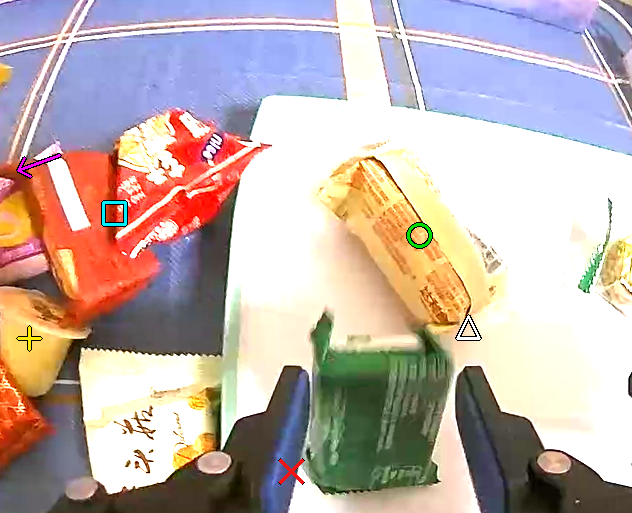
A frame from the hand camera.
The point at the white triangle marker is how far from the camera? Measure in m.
approx. 0.202 m
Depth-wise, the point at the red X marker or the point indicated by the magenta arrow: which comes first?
the point at the red X marker
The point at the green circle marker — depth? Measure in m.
approx. 0.174 m
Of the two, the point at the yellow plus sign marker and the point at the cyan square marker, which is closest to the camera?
the point at the yellow plus sign marker
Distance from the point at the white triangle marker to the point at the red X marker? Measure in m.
approx. 0.139 m
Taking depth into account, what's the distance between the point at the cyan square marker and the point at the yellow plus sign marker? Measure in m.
approx. 0.063 m
